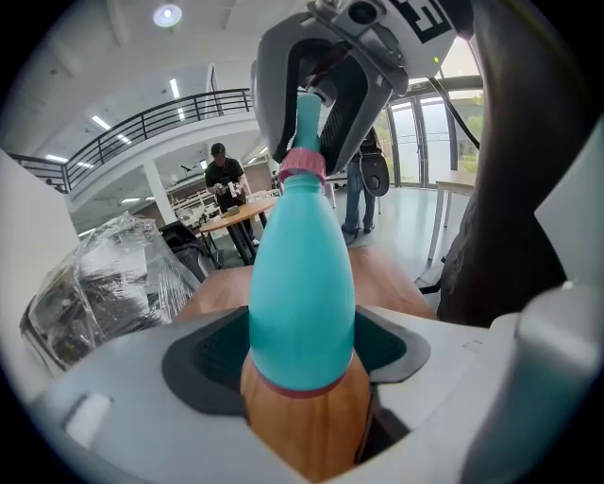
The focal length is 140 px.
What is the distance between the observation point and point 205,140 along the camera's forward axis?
7.971 ft

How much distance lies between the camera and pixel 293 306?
0.081m

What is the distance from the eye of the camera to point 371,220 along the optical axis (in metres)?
1.886

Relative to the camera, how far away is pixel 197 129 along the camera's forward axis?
219.4 centimetres

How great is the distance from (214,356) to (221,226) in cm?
132.1

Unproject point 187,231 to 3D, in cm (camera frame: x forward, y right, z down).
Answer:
(111.9, -105.5, -6.6)

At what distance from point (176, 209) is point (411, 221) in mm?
4769

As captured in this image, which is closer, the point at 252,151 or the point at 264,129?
the point at 264,129

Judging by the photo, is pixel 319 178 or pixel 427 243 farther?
pixel 427 243

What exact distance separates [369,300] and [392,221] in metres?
2.225

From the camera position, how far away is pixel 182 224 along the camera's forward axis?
1.048 meters

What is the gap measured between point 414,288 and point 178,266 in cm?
96.0

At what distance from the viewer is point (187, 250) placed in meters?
1.017

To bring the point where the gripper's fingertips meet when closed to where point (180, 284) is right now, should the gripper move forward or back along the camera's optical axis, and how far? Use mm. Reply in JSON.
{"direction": "forward", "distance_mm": 427}

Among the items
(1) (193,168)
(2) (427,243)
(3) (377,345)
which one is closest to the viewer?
(3) (377,345)

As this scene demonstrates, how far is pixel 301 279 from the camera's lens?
84mm

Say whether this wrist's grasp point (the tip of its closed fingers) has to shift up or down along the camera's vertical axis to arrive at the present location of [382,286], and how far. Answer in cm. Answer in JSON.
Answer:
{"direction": "down", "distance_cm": 4.5}

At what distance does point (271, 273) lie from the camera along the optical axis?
9.0cm

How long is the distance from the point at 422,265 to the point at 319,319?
5.158ft

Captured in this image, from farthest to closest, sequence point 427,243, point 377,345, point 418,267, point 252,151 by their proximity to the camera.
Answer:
point 252,151 → point 427,243 → point 418,267 → point 377,345

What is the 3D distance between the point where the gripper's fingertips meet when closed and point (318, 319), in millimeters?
30

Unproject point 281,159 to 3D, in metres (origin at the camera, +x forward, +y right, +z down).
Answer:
(0.084, -0.012, -0.051)

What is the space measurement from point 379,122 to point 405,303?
485.5 centimetres

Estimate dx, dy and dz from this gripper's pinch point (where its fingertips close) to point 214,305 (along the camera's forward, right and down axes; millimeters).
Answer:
(204, -230, 121)

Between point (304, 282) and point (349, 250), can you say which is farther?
point (349, 250)

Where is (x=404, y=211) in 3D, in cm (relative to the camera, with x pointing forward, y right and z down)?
(221.6, 185.8, -48.5)

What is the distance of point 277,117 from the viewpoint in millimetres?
65
